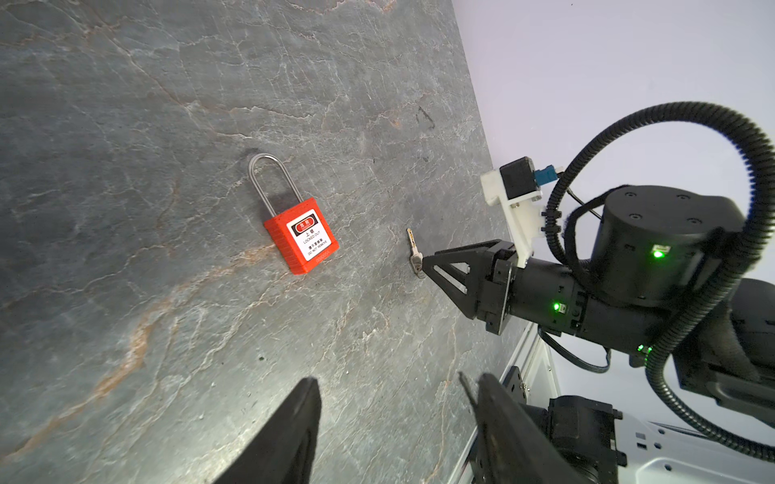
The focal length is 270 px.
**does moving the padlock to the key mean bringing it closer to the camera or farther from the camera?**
Farther

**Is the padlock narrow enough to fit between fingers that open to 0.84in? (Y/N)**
N

